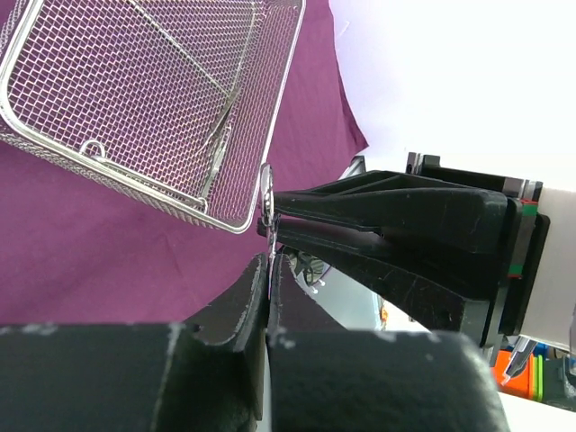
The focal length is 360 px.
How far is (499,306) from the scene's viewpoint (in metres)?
0.14

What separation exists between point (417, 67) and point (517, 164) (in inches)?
11.03

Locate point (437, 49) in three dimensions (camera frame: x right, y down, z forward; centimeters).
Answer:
(29.2, -32.7, 67.4)

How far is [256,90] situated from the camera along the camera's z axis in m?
0.45

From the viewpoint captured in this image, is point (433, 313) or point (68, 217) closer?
point (433, 313)

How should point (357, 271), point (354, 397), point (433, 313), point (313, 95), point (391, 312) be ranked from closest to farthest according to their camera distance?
1. point (354, 397)
2. point (433, 313)
3. point (357, 271)
4. point (313, 95)
5. point (391, 312)

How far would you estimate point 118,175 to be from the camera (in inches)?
10.03

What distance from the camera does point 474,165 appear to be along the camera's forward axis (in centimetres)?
74.5

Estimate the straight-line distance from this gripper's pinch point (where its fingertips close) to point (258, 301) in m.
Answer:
0.06

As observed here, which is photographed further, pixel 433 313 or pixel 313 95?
pixel 313 95

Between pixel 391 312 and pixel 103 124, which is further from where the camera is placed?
pixel 391 312

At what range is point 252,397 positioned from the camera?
2.56 inches

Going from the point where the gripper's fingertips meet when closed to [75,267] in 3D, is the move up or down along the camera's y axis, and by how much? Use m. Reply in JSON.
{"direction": "down", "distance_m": 0.023}

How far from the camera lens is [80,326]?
0.110 feet

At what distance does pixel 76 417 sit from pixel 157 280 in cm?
36.4

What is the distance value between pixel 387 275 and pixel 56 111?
277mm

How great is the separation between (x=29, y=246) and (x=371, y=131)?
71.3 centimetres

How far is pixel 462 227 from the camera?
135 millimetres

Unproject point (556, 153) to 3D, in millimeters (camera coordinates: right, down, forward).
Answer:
(512, -126, 661)

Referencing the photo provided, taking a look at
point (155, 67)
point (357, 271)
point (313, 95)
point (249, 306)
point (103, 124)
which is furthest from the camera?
point (313, 95)

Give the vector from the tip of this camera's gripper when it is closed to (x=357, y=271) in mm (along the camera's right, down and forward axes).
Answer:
(41, 8, 27)

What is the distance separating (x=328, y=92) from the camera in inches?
27.18

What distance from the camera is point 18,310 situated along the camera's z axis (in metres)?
0.26

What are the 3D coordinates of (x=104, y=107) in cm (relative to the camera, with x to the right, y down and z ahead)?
(-16.0, -9.9, 30.9)

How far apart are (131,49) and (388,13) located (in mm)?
551

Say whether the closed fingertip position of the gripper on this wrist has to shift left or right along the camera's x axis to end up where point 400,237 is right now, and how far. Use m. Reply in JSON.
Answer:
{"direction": "right", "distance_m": 0.064}

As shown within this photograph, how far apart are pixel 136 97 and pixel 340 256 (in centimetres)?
27.0
